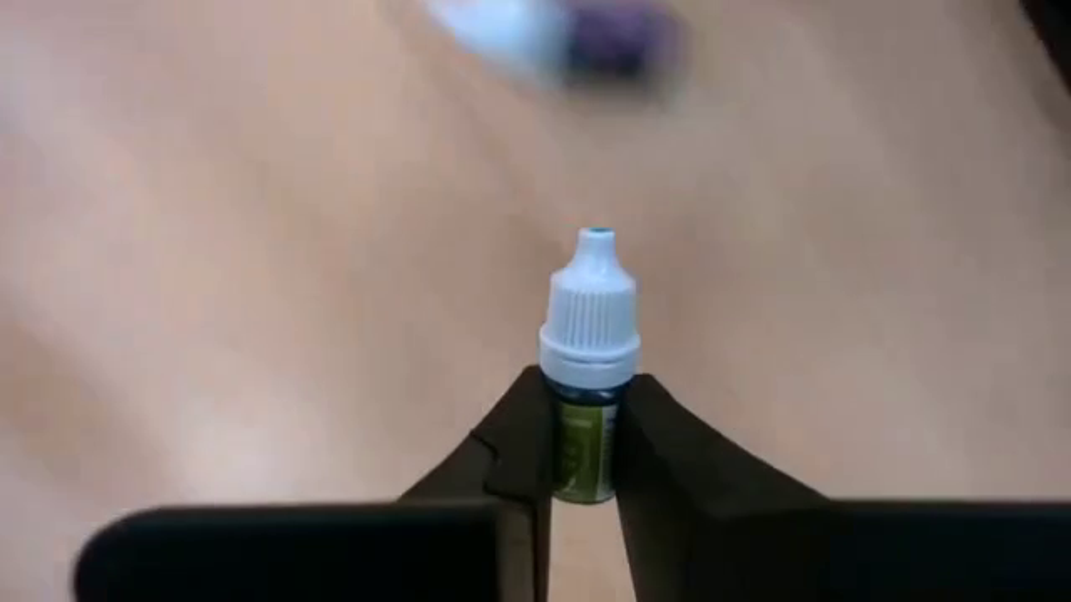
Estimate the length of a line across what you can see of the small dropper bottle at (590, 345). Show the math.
Physical span ≈ 4.7 cm
Endpoints: (590, 229), (590, 502)
Span in pixels = 502 - 229 = 273 px
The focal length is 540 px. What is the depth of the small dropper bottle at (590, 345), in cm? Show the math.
Distance from the camera = focal length · physical span / span in pixels = 540 · 4.7 / 273 = 9.3 cm
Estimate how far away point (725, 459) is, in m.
0.07
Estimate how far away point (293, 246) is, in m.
0.14
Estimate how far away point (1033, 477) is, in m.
0.13
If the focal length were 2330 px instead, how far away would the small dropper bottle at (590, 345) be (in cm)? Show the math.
Distance from the camera = focal length · physical span / span in pixels = 2330 · 4.7 / 273 = 40.1 cm
